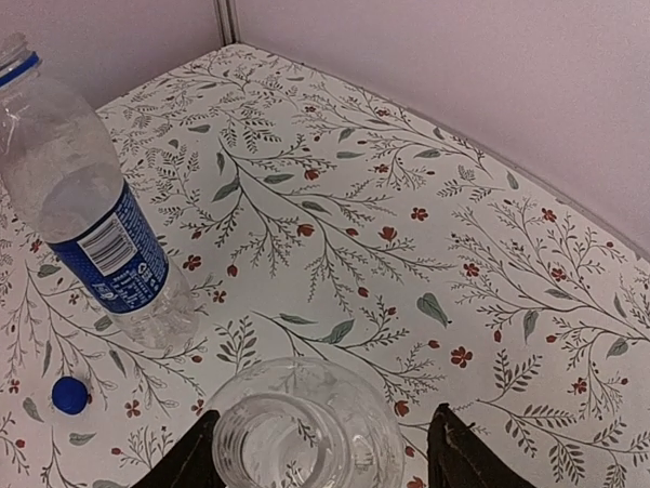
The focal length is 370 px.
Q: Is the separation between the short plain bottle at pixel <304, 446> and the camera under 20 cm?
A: yes
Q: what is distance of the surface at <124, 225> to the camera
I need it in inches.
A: about 6.8 in
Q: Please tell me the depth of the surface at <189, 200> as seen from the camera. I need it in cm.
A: about 35.8 cm
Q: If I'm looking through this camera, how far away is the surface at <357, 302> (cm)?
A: about 28.6 cm
